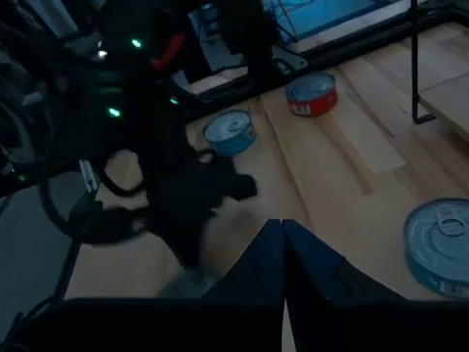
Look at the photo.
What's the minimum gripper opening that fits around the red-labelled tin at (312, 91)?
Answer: 3.2 inches
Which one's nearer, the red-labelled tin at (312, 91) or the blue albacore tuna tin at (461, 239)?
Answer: The blue albacore tuna tin
